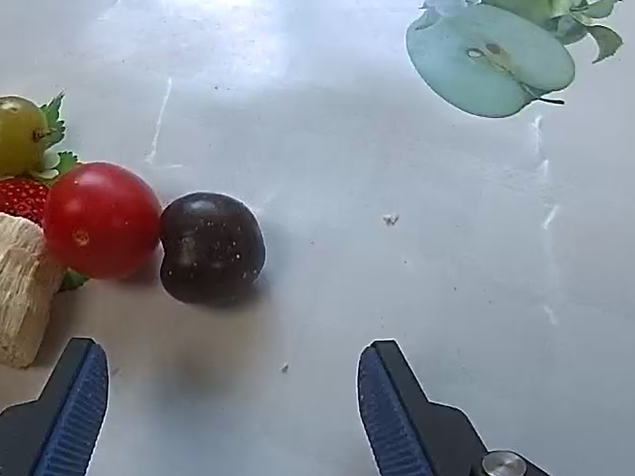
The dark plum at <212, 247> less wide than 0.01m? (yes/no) no
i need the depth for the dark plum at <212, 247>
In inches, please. around 5.5in
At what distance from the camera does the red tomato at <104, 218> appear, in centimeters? around 14.4cm
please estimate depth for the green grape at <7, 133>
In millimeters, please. around 181mm
